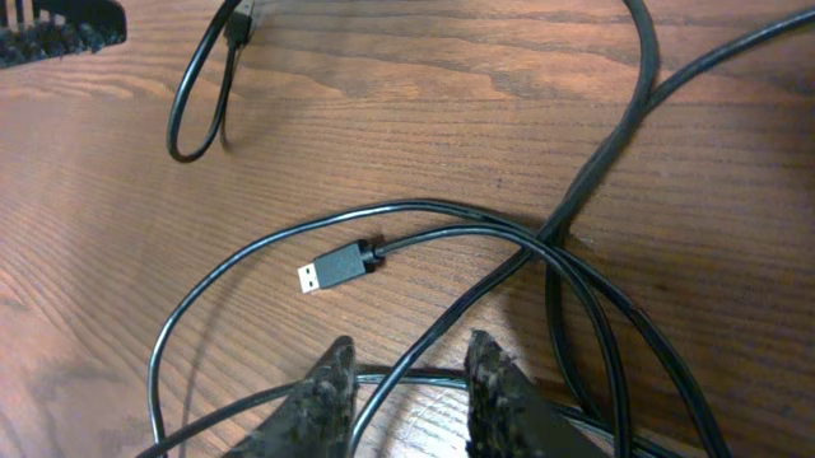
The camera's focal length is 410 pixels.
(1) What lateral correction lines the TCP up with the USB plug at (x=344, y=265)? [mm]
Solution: 25 mm to the left.
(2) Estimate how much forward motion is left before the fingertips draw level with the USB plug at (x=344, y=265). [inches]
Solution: 3.0 in.
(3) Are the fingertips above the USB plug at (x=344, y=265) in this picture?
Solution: No.
